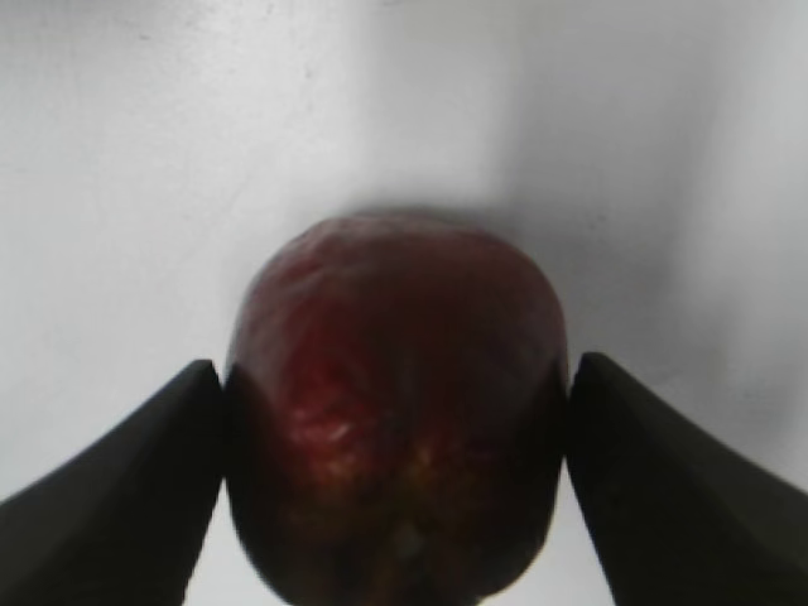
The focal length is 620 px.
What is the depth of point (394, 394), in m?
0.09
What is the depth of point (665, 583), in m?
0.09
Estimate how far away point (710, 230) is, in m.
0.15
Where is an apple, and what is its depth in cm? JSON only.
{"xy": [397, 381], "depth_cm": 8.7}
